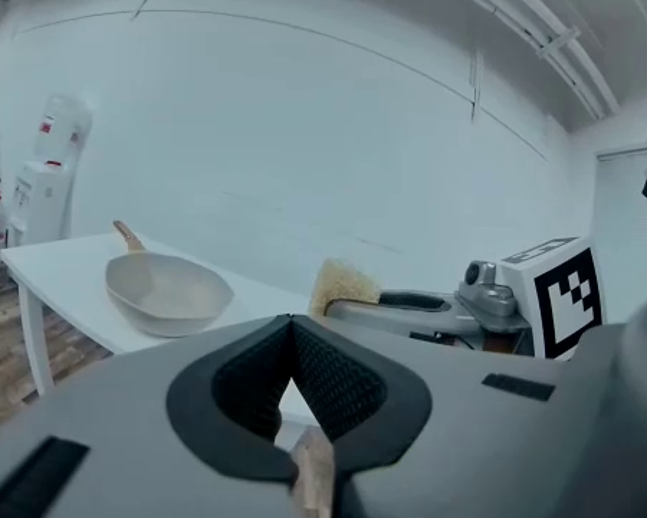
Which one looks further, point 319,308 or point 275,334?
point 319,308

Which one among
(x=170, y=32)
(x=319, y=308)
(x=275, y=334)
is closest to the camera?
(x=275, y=334)

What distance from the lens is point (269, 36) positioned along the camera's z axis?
2.875ft

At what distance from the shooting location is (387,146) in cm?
114.2

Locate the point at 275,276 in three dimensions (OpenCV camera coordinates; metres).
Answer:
(-0.262, 0.103, 1.184)

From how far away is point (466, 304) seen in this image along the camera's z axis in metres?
0.15

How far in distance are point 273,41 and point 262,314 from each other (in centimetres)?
151.9

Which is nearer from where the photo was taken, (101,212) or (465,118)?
(101,212)

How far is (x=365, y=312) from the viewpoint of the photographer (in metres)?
0.15

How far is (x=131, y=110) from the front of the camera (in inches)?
32.33

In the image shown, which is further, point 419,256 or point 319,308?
point 419,256

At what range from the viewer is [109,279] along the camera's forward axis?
351 millimetres

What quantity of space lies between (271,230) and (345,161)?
22.16 inches

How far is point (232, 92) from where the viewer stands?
3.040 feet

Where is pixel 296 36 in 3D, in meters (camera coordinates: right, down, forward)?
(-0.111, -1.357, 0.905)

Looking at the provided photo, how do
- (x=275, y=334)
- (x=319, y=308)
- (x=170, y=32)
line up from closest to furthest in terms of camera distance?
(x=275, y=334)
(x=319, y=308)
(x=170, y=32)

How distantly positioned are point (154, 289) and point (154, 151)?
3.139 ft

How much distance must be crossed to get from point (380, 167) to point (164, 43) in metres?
1.67

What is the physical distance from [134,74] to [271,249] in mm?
1521

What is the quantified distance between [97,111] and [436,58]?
2449 mm

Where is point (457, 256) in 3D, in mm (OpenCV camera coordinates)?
(880, 11, 1359)

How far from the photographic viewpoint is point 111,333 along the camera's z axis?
32.2 centimetres

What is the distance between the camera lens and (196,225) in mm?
1050
